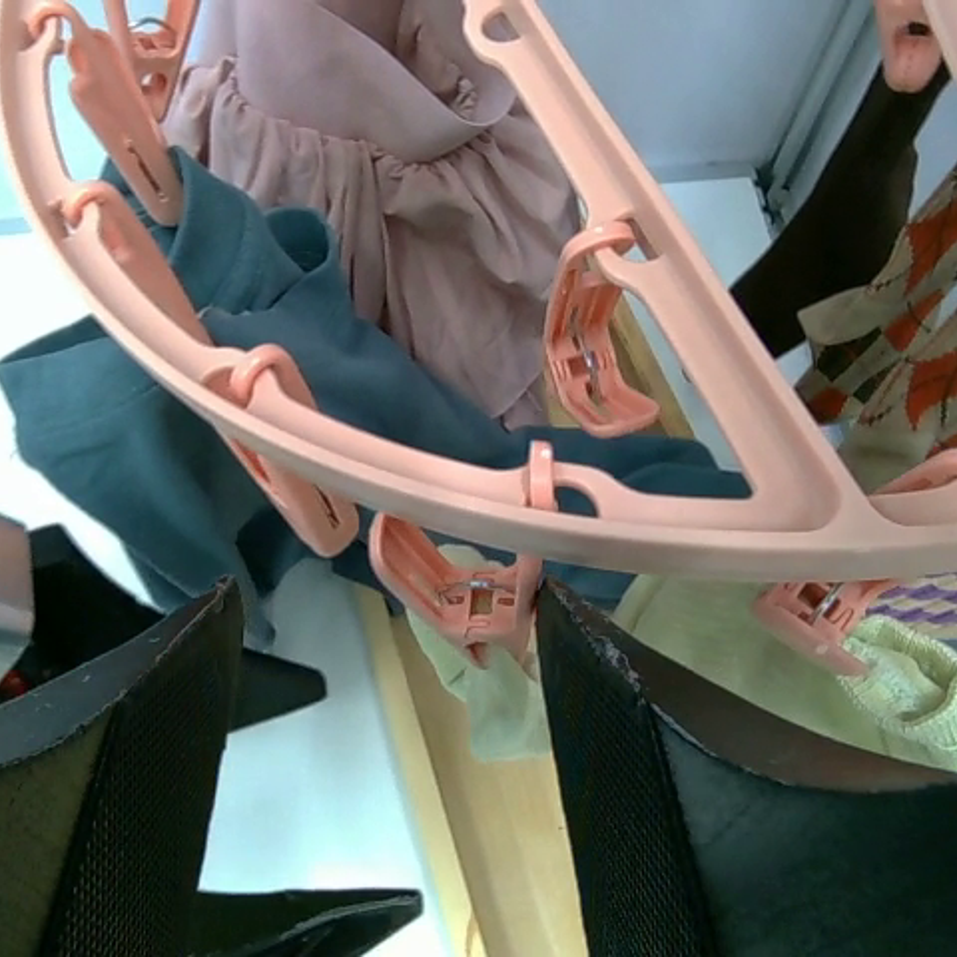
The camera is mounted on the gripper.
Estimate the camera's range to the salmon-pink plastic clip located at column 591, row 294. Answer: 15.7 cm
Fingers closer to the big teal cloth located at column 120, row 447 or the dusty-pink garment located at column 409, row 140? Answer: The big teal cloth
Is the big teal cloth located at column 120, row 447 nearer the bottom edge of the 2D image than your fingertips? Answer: No
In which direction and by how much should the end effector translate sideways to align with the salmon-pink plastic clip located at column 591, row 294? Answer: 4.1 cm to the right
